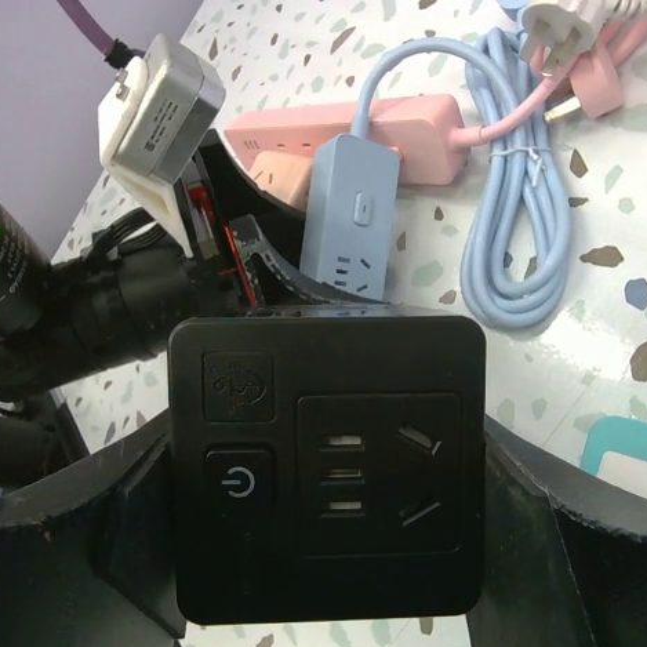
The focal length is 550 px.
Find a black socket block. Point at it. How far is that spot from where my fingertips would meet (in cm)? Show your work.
Where the fingertips would meet: at (327, 404), depth ≈ 14.9 cm
Black socket block: at (329, 424), depth ≈ 10.2 cm
Forward = object depth - fingertip depth = 10.2 - 14.9 = -4.7 cm
Right of the fingertips ≈ 0.1 cm
Down from the fingertips ≈ -0.2 cm
Distance = sqrt(forward^2 + right^2 + down^2) = sqrt((-4.7)^2 + 0.1^2 + (-0.2)^2) = 4.7 cm
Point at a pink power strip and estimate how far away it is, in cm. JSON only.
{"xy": [414, 124], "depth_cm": 29.2}
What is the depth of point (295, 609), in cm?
10.3
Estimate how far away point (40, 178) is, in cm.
65.6
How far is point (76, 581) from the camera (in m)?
0.07
